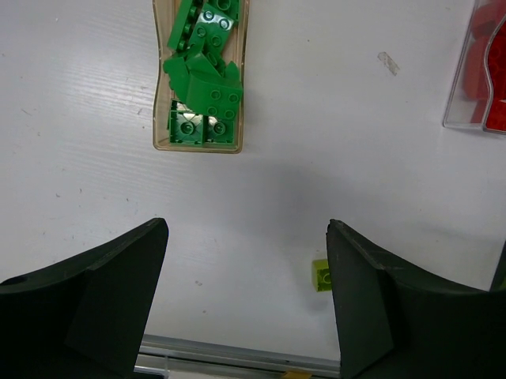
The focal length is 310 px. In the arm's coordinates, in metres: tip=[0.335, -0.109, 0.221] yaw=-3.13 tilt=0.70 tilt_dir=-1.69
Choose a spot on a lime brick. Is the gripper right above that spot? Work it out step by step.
Lime brick: at (321, 275)
Spot straight below the gripper: (229, 171)
Error right in the picture ~ 0.109 m
Error up in the picture ~ -0.123 m
Picture right, in the arm's axes = (cos(yaw), sin(yaw)) = (cos(-3.13), sin(-3.13)) = (-1.000, -0.012)
Picture up, in the arm's axes = (-sin(yaw), cos(yaw)) = (0.012, -1.000)
Move = error right * picture right + error up * picture up = 0.109 * (-1.000, -0.012) + (-0.123) * (0.012, -1.000) = (-0.110, 0.122) m
Target = tip + move = (0.335, -0.109) + (-0.110, 0.122) = (0.225, 0.013) m
Length of the move = sqrt((-0.110)**2 + 0.122**2) = 0.164 m
Lined up (within 0.02 m)? 0.164 >= 0.02, so no
